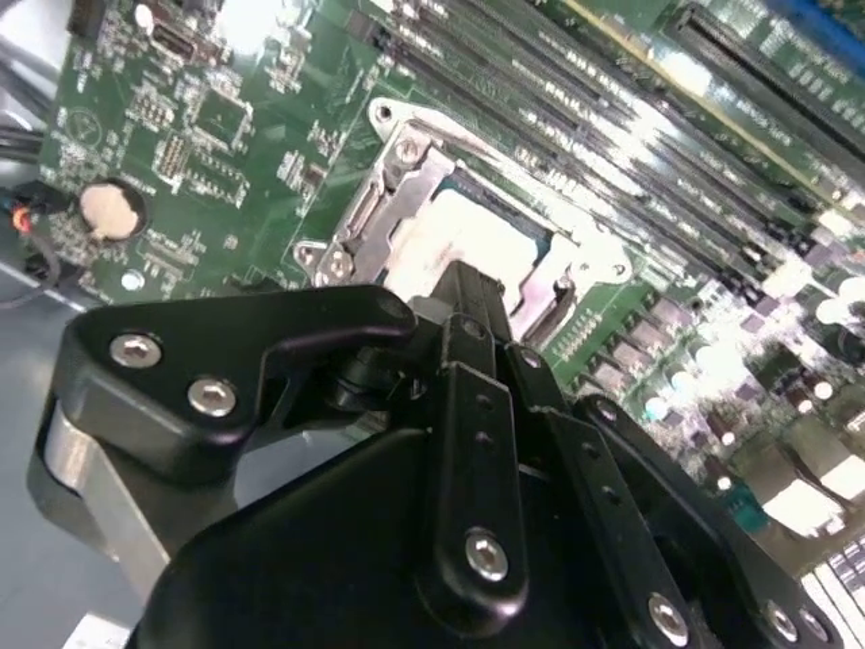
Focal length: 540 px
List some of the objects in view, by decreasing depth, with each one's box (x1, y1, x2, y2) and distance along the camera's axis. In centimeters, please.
- black RAM slot: [419, 23, 743, 254], 17.6 cm
- green motherboard: [35, 0, 865, 476], 17.4 cm
- black RAM slot: [388, 34, 727, 276], 17.2 cm
- black RAM slot: [460, 0, 772, 246], 17.0 cm
- black RAM slot: [538, 14, 827, 219], 16.3 cm
- black RAM slot: [668, 5, 865, 180], 14.7 cm

